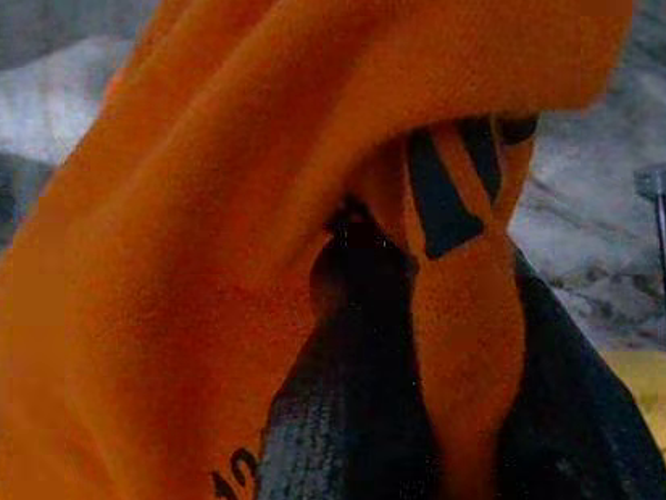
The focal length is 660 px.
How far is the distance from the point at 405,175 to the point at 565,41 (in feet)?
0.07

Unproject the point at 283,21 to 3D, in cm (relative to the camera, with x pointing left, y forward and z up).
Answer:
(0.6, 7.5, 2.6)

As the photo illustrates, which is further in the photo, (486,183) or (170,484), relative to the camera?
(170,484)

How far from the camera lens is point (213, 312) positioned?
0.10 metres

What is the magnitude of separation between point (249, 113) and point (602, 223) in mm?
1043

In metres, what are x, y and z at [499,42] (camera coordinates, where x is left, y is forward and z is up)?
(-0.017, 0.064, 0.021)

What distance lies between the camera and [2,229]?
0.70 meters

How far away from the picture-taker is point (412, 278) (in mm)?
64

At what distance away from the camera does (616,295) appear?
100.5 centimetres

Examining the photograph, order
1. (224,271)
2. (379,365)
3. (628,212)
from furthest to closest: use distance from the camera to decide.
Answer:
(628,212), (224,271), (379,365)

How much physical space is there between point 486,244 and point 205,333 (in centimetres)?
5.1

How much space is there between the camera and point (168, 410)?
3.95 inches

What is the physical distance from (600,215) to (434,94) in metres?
1.05

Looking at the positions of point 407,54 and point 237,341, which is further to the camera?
point 237,341

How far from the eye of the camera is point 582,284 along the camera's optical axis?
982mm

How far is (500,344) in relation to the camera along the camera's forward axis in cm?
5.9

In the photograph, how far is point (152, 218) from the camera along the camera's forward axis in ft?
0.30

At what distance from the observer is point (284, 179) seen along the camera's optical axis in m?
0.08

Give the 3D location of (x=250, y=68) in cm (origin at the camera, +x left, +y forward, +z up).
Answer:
(1.0, 7.8, 2.2)

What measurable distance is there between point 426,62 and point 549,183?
3.238 ft

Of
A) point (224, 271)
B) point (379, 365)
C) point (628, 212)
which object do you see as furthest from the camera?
point (628, 212)

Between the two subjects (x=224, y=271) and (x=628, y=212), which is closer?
(x=224, y=271)
